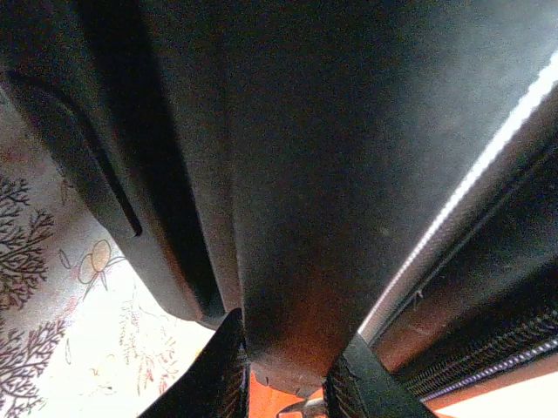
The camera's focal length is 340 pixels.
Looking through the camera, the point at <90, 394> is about 11.5 cm away.
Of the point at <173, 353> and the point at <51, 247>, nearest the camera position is the point at <51, 247>.
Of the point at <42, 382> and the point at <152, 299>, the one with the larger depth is the point at <152, 299>.
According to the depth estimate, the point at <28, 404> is 8.7 cm from the camera.
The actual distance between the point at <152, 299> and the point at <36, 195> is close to 8.4 cm.
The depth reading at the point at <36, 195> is 7.6 cm.
